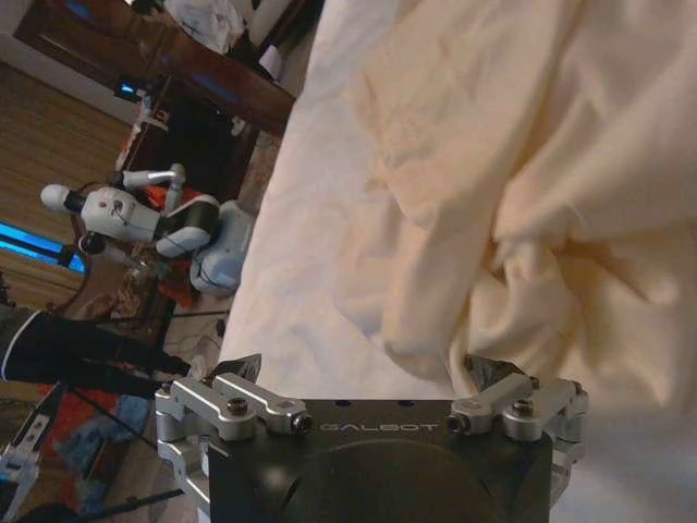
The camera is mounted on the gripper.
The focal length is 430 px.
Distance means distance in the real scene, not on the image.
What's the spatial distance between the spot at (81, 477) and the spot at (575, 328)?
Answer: 3609 mm.
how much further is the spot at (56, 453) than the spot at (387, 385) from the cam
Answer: 2580 mm.
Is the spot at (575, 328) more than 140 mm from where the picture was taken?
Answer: Yes.
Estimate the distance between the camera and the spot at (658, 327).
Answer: 171 mm.
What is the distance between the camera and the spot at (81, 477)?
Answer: 2903 mm.
